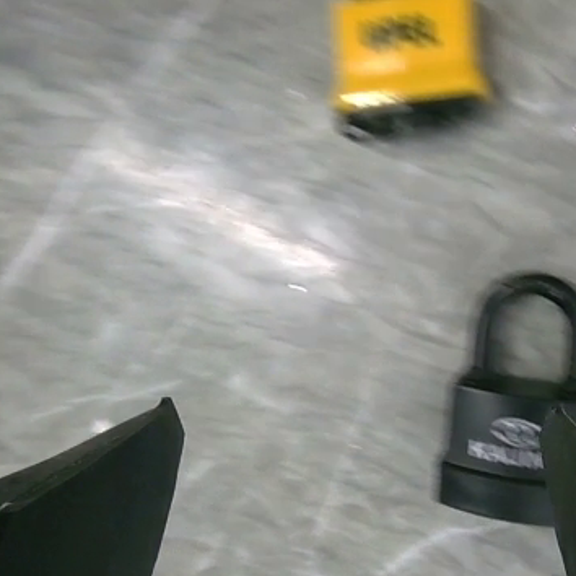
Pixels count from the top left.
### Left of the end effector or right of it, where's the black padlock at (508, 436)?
right

